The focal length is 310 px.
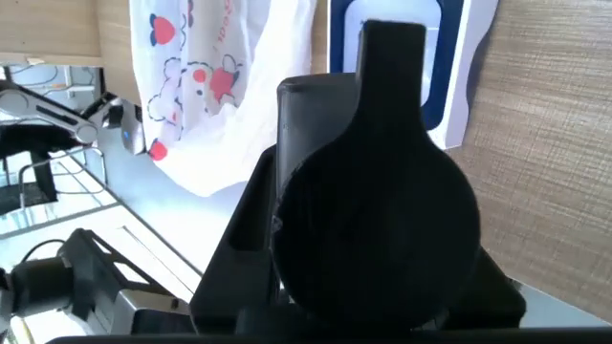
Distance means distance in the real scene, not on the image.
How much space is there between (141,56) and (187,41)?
5.6cm

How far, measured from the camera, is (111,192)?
2701 millimetres

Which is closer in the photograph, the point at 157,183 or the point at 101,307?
the point at 101,307

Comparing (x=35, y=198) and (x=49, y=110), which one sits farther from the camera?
(x=35, y=198)

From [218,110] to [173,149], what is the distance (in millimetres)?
69

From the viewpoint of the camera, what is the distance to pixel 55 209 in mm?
2459

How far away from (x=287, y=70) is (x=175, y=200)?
191.9cm

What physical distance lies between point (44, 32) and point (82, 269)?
423mm

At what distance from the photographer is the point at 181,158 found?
0.347m

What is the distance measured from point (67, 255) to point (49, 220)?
97.81 inches

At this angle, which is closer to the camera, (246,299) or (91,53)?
(246,299)

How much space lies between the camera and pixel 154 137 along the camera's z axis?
1.182ft

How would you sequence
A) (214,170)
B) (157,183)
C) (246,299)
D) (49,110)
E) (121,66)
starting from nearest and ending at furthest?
(246,299), (214,170), (121,66), (49,110), (157,183)

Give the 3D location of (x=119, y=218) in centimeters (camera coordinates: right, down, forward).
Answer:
(-153.1, 41.6, 253.0)

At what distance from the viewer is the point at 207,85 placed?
38.1cm

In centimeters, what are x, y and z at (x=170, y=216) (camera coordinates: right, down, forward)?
(-90.7, 32.7, 208.1)

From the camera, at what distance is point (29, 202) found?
2.411 metres

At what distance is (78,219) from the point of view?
8.003 feet

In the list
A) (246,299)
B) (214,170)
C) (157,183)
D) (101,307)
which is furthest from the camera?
(157,183)

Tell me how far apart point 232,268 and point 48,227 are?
2996 mm

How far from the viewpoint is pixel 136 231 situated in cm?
242.0

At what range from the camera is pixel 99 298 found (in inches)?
17.67

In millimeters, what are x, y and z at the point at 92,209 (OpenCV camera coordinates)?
(-1769, 350, 2550)
